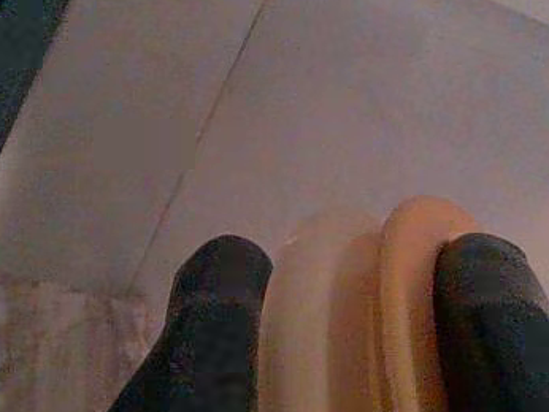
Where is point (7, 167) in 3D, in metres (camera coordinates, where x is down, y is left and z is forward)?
(-0.042, 0.292, 0.721)

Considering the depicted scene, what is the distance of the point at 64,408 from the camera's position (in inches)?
27.61

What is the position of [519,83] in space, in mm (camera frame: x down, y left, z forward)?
(-123, -245, 642)

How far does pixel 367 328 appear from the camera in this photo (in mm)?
77

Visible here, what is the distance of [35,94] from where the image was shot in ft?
2.359

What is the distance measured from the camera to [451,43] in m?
0.656

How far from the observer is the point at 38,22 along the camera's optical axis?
0.700 meters

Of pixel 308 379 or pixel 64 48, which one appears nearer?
pixel 308 379

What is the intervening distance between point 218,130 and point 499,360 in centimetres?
64.5

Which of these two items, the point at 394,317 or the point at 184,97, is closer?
the point at 394,317

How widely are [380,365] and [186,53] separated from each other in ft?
2.175

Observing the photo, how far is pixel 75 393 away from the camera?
701mm

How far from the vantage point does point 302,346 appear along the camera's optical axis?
0.239ft

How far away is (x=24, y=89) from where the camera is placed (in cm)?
71.0

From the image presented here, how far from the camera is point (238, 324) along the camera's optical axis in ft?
0.242

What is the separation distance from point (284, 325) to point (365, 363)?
11mm

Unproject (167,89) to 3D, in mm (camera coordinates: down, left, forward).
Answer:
(-124, 114, 703)

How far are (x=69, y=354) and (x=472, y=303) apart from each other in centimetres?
69.8

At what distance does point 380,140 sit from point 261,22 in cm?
17.6

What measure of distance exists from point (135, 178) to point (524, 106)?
410mm

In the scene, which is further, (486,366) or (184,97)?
(184,97)
